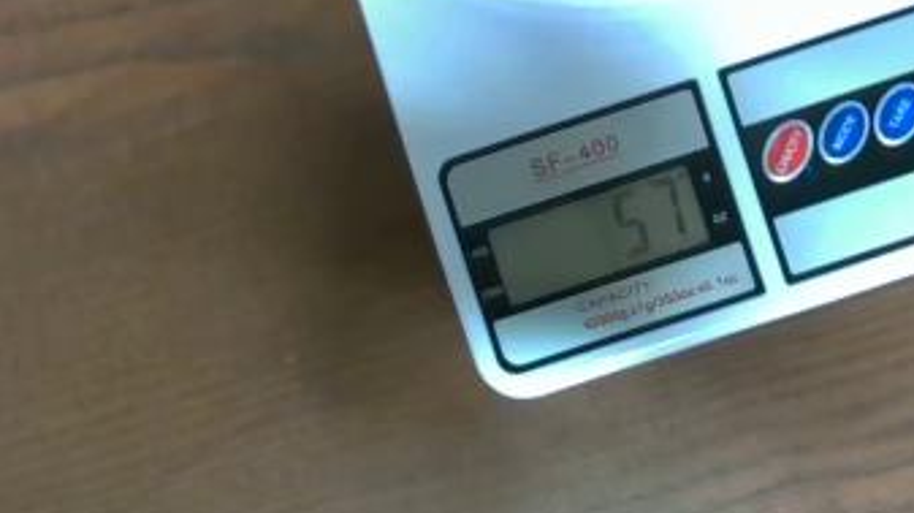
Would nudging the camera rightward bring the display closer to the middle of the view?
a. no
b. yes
b. yes

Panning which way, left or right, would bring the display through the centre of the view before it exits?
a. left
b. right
b. right

